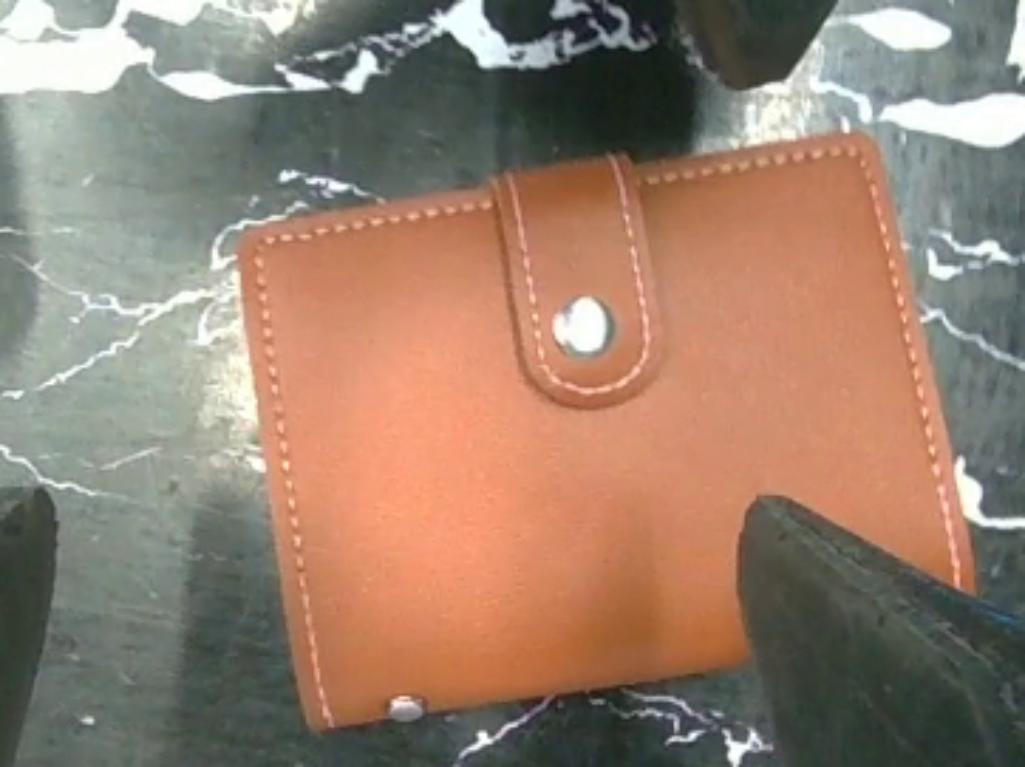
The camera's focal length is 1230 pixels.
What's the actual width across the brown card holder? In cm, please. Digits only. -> 10.4
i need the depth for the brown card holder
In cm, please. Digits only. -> 18.8
